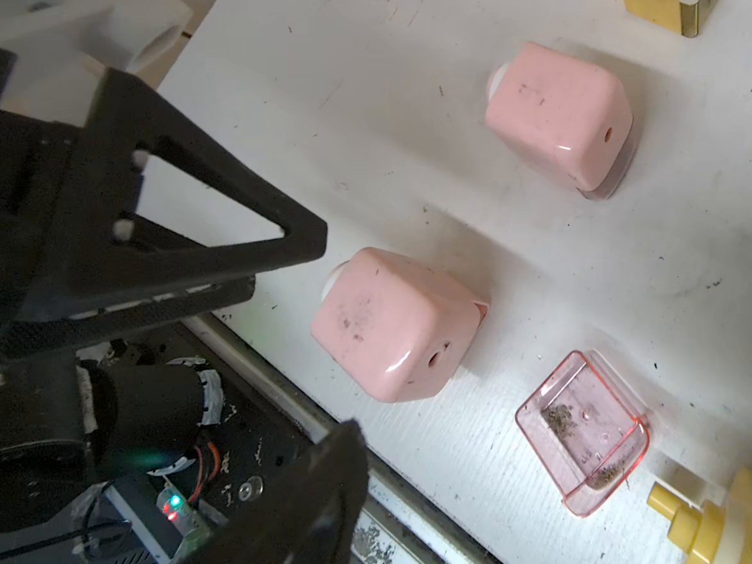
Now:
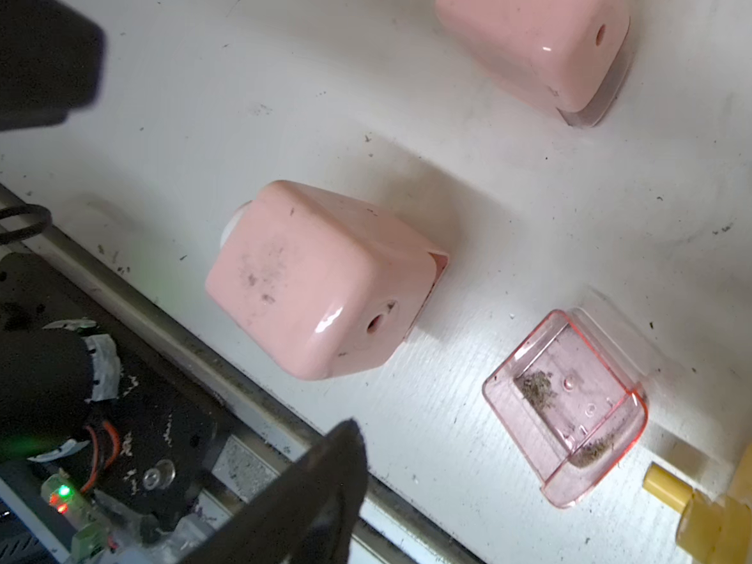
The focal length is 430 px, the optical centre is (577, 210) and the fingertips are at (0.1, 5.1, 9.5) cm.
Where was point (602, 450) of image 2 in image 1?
[614, 474]
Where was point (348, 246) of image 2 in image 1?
[418, 298]
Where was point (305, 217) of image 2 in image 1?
[387, 275]
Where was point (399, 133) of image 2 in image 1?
[450, 205]
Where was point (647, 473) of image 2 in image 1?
[652, 492]
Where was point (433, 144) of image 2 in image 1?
[477, 213]
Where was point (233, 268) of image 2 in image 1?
[332, 314]
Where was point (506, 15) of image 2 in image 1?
[538, 125]
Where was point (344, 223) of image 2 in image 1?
[413, 280]
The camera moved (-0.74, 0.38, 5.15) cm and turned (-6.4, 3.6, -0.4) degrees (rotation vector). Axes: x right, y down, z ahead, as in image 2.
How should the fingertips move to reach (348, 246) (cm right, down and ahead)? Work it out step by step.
Match in image 1: (418, 298)
Lens distortion: small
Corrected for the turn = (418, 298) rotated by (6.4, -3.6, 0.4) degrees = (389, 249)
Parallax in x = 389 − 348 = 41 px
Pixels from centre = 389 − 577 = -188 px
Depth = (focal length × move right − pixels from centre × move ahead) ÷ parallax = (430 × (-0.74) − (-188) × 5.15) ÷ 41 = (-318.2 − (-968.2)) ÷ 41 = 650 ÷ 41 = 15.9 cm
Right of the camera = (x − centre x) × depth ÷ focal length = (348 − 577) × 15.9 ÷ 430 = -8.5 cm
Down from the camera = (y − centre y) × depth ÷ focal length = (246 − 210) × 15.9 ÷ 430 = 1.3 cm
Offset = (right, down, depth) − fingertips = (-8.5, 1.3, 15.9) − (0.1, 5.1, 9.5) = (-8.6, -3.8, 6.4) cm
If I closed now, would that point be between the fingertips? no
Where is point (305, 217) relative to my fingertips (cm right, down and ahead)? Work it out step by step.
Match in image 1: (387, 275)
Lens distortion: small
Corrected for the turn = (387, 275) rotated by (6.4, -3.6, 0.4) degrees = (356, 226)
Parallax in x = 356 − 305 = 51 px
Pixels from centre = 356 − 577 = -221 px
Depth = (focal length × move right − pixels from centre × move ahead) ÷ parallax = (430 × (-0.74) − (-221) × 5.15) ÷ 51 = (-318.2 − (-1138.15)) ÷ 51 = 819.95 ÷ 51 = 16.1 cm
Right of the camera = (x − centre x) × depth ÷ focal length = (305 − 577) × 16.1 ÷ 430 = -10.2 cm
Down from the camera = (y − centre y) × depth ÷ focal length = (217 − 210) × 16.1 ÷ 430 = 0.3 cm
Offset = (right, down, depth) − fingertips = (-10.2, 0.3, 16.1) − (0.1, 5.1, 9.5) = (-10.3, -4.8, 6.6) cm
If I closed now, would that point be between the fingertips? no
